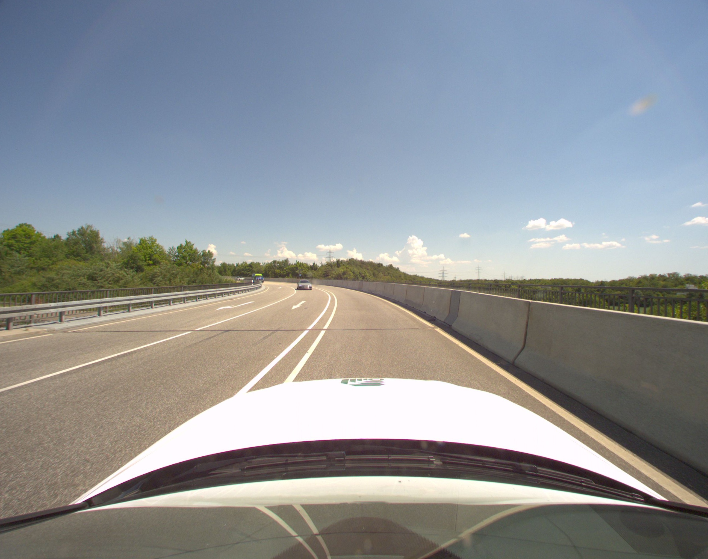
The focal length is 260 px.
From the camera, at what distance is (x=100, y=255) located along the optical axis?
247ft

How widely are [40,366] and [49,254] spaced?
294 ft

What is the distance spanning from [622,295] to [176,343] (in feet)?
35.4

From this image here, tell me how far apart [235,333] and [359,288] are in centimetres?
2790

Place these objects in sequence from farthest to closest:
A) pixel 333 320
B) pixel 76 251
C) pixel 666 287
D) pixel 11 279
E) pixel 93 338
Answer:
pixel 76 251 → pixel 11 279 → pixel 333 320 → pixel 93 338 → pixel 666 287

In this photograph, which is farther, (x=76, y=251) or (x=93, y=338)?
(x=76, y=251)

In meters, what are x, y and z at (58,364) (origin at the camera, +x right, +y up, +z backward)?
(-5.68, -1.62, -5.00)

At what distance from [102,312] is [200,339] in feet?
21.8

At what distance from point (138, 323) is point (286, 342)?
23.2 feet

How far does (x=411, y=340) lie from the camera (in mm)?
6745

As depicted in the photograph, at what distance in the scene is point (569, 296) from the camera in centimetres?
787

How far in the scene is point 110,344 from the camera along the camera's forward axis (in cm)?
653

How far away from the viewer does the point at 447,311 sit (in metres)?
9.20

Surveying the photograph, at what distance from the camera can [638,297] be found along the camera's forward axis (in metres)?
5.88

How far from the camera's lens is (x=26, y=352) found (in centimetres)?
581

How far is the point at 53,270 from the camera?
204 ft

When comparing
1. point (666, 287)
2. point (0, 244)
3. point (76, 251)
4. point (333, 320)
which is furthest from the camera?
point (76, 251)

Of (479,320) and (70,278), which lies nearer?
(479,320)

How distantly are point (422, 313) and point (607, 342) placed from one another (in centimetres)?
867

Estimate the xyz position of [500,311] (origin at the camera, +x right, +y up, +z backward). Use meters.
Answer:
(3.08, -0.72, -5.76)

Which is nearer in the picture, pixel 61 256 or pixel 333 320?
pixel 333 320

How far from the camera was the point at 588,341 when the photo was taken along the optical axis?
346 centimetres

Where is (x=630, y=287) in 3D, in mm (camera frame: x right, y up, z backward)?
(6114, -220, -5966)
